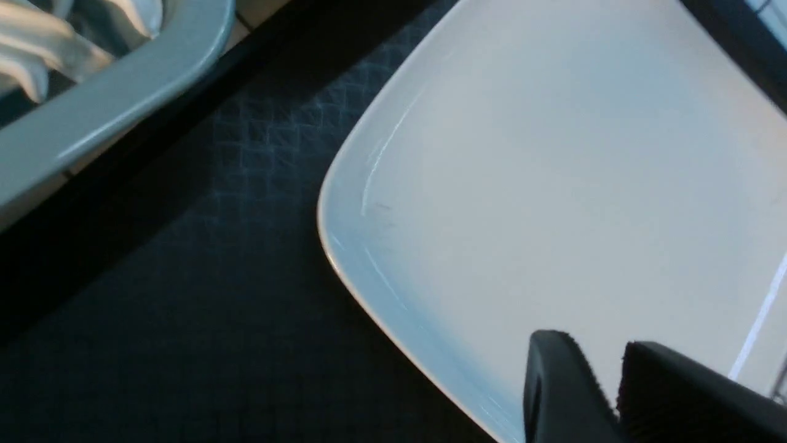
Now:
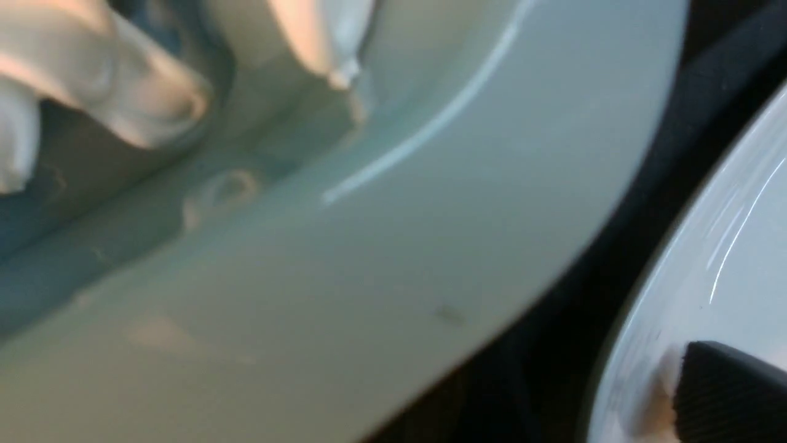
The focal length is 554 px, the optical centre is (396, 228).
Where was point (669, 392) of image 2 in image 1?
on the gripper
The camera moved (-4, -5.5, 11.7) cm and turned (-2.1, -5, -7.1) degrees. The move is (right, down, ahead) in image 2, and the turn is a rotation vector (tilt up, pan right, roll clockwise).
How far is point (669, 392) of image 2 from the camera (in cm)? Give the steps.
Same point in image 1: it moves with the camera, so can't triangulate
Depth ≈ 11.9 cm
